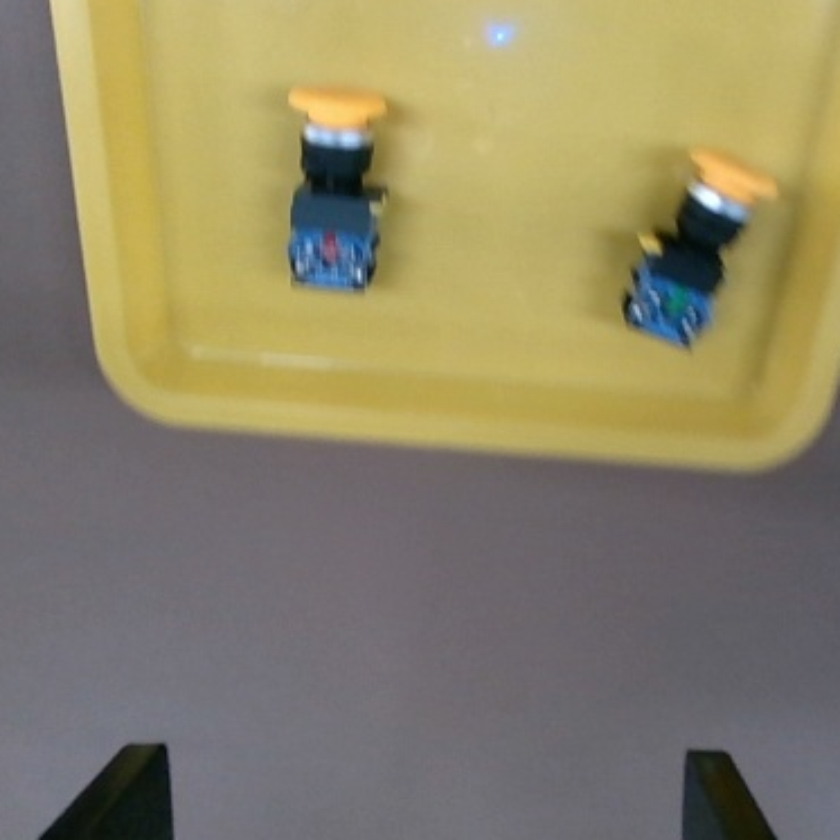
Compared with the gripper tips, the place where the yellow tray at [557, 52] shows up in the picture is higher.
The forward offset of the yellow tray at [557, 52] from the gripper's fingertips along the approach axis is 21.9 cm.
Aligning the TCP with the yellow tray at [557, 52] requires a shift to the right.
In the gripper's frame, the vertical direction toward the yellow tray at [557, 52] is up.
